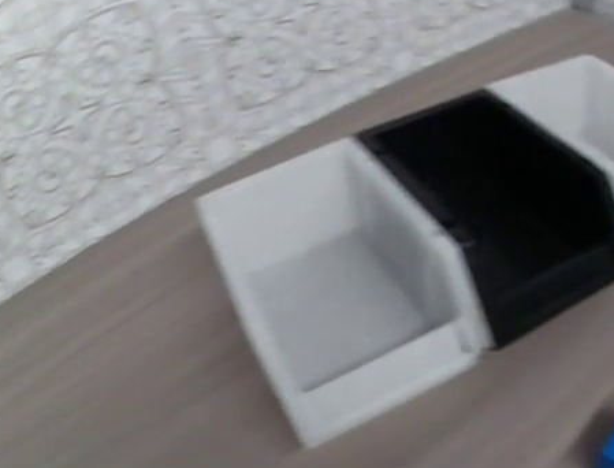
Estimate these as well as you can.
which of pixel [606, 164] and pixel [323, 80] does the camera see from farther away
pixel [323, 80]
What's the distance to pixel [276, 84] from the camera position, in mm? Leave out the unit.
585
Pixel [605, 234] is how far from the camera, in mm? Leave out the unit.
341
